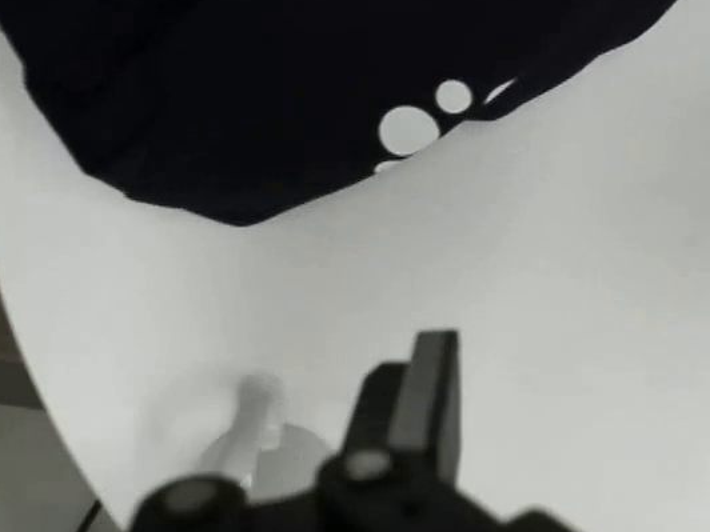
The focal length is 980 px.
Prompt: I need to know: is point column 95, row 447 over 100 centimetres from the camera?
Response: No

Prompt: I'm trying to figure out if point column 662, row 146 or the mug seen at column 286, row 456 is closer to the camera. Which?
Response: Point column 662, row 146

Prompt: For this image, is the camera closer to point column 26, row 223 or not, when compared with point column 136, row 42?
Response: No

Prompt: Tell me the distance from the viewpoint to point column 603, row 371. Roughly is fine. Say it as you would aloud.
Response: Fifty-one centimetres

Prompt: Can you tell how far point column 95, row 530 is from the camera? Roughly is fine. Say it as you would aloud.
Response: One hundred seventeen centimetres

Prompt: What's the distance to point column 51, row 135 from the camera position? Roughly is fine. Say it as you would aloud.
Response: Fifty-one centimetres

